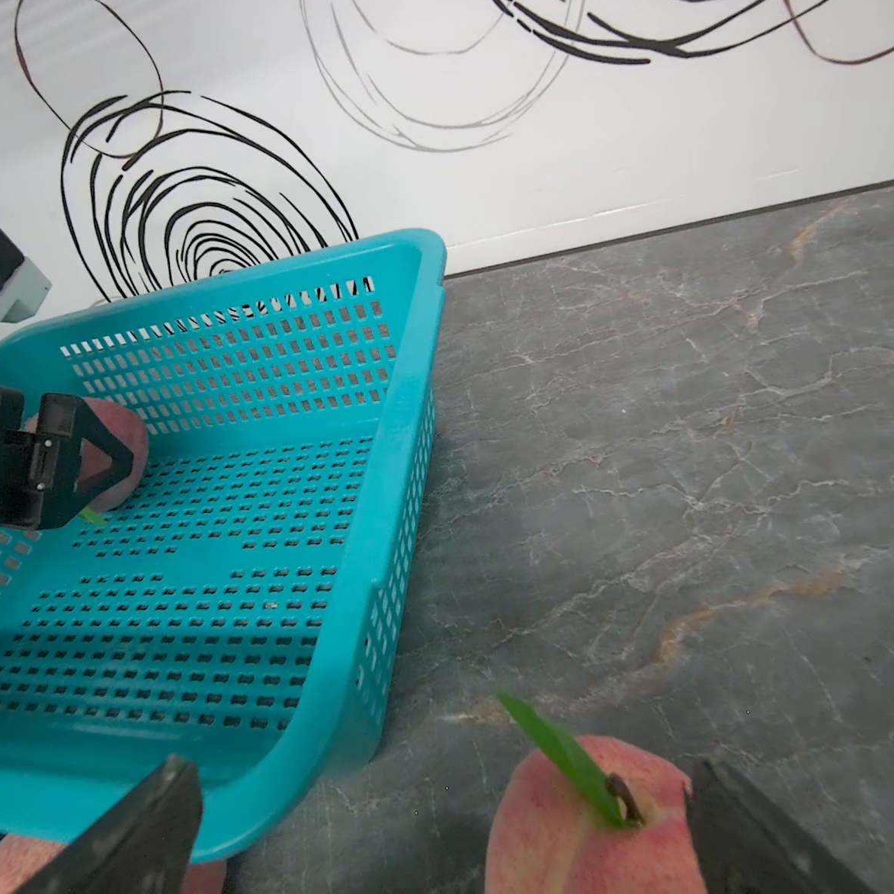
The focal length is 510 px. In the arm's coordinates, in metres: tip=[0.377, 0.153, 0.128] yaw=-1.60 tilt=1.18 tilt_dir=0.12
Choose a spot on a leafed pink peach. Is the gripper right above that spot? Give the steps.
Leafed pink peach: pixel (576, 833)
Where the gripper would land: (526, 782)
Error right in the picture ~ 0.012 m
Error up in the picture ~ -0.011 m
Picture right, in the arm's axes = (cos(yaw), sin(yaw)) = (cos(-1.60), sin(-1.60)) = (-0.029, -1.000)
Picture up, in the arm's axes = (-sin(yaw), cos(yaw)) = (1.000, -0.029)
Move = error right * picture right + error up * picture up = 0.012 * (-0.029, -1.000) + (-0.011) * (1.000, -0.029) = (-0.011, -0.012) m
New position = tip + move = (0.377, 0.153) + (-0.011, -0.012) = (0.366, 0.141) m
Distance to move = sqrt((-0.011)**2 + (-0.012)**2) = 0.016 m
Lined up (within 0.02 m)? 0.016 < 0.02, so yes
